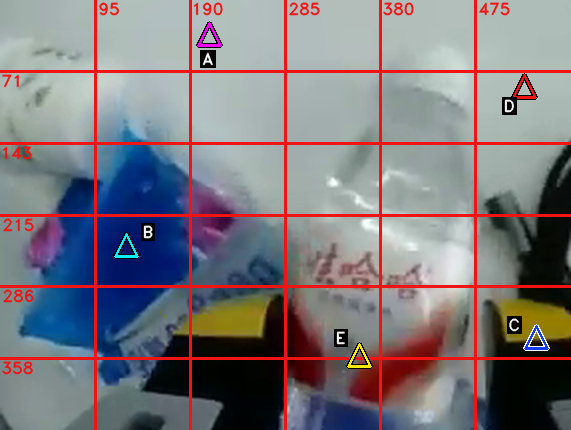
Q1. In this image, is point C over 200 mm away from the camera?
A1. No.

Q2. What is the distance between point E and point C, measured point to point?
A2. The distance from point E to point C is 44 mm.

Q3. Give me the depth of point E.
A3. Point E appears at a camera distance of 106 mm.

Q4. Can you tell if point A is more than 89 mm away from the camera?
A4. Yes.

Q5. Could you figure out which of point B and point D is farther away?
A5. Of point B and point D, the more distant from the viewpoint is point B.

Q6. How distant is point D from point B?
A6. A string stretched from point B to point D would measure 178 mm.

